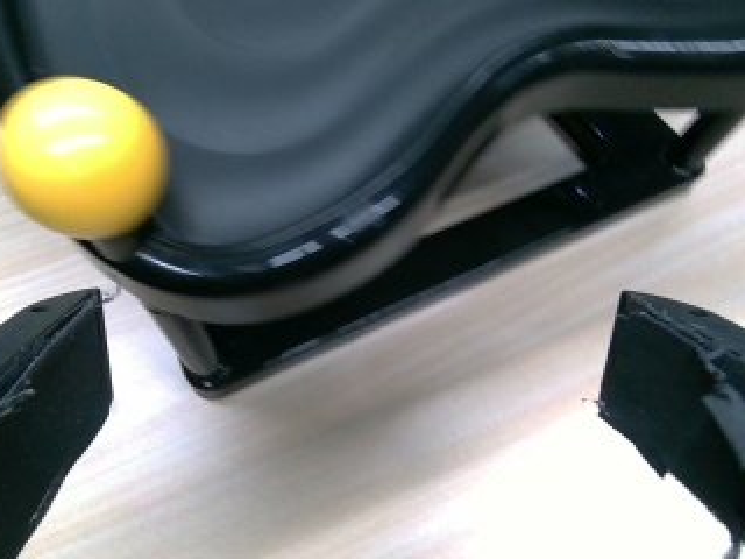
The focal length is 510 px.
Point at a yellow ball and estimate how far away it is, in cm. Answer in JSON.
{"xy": [80, 154], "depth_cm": 9.1}
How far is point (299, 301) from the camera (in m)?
0.124
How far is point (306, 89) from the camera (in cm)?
14.9
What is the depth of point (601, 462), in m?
0.197
